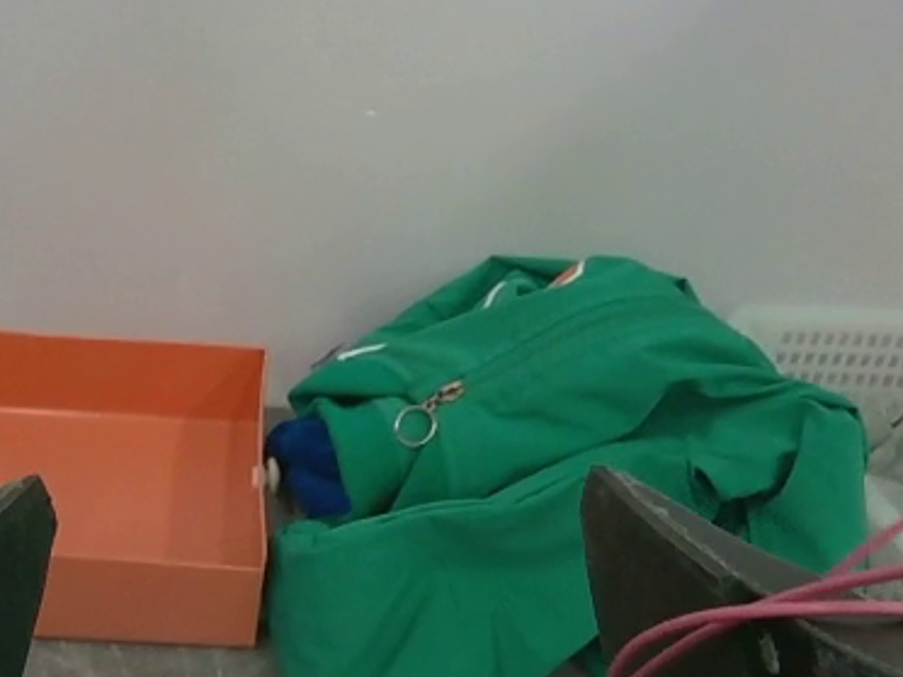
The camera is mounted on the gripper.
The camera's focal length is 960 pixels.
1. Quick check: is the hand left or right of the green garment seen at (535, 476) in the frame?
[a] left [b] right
a
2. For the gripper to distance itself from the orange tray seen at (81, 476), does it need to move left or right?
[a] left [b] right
b
